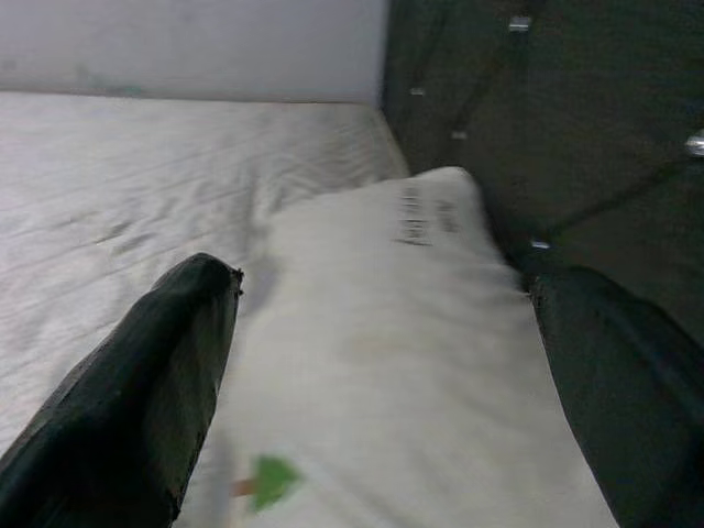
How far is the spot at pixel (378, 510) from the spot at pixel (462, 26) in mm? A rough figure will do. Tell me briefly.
Roughly 629 mm.
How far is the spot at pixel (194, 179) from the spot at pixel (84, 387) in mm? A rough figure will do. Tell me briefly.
Roughly 877 mm.
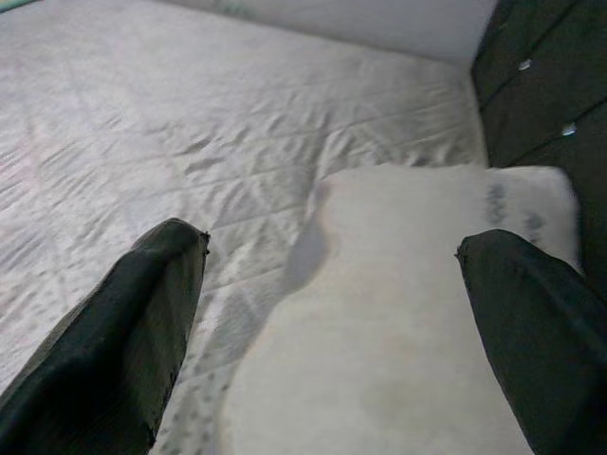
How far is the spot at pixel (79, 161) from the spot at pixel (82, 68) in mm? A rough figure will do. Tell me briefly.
Roughly 347 mm.
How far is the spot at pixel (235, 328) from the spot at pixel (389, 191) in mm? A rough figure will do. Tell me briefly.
Roughly 231 mm.
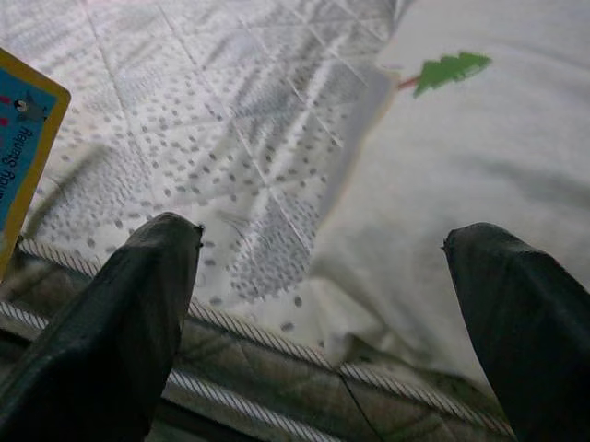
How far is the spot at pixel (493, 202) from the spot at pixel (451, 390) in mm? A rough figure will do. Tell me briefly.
Roughly 115 mm.
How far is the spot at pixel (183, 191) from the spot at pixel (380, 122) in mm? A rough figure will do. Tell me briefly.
Roughly 170 mm.
